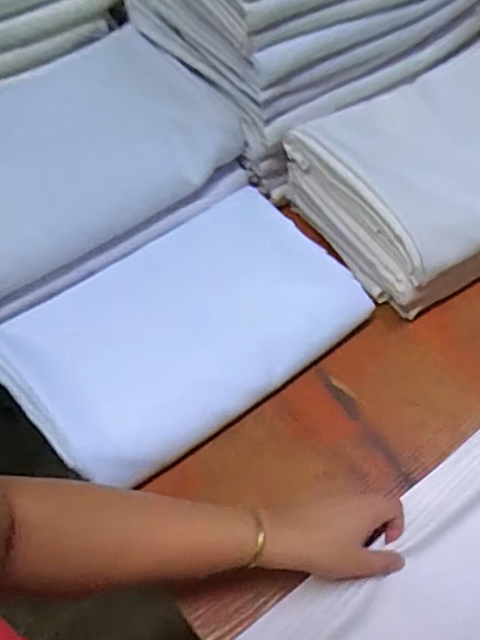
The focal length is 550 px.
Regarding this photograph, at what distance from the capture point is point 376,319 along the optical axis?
0.679m

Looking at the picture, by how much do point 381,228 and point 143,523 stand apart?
1.371ft

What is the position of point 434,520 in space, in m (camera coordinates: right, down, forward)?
(0.191, 0.198, 0.486)

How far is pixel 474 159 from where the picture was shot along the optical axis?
62.0 centimetres

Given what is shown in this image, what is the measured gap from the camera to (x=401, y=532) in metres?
0.476

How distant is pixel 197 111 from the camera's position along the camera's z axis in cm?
78.4

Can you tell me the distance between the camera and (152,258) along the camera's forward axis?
71.6cm

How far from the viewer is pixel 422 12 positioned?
0.755 meters

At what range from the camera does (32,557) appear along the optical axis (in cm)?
40.3

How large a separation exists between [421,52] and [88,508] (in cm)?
70.1

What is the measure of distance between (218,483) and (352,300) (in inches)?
10.18

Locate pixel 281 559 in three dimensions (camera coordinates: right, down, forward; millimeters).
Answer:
(34, 199, 423)

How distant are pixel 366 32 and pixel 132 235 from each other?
0.368 m

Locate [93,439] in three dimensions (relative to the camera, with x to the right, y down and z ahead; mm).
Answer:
(-140, 127, 578)

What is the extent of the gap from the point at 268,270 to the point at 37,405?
29.1 centimetres

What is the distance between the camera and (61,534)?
411 millimetres

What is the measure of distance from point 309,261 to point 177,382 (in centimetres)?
21.2

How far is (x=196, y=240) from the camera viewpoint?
2.361 feet
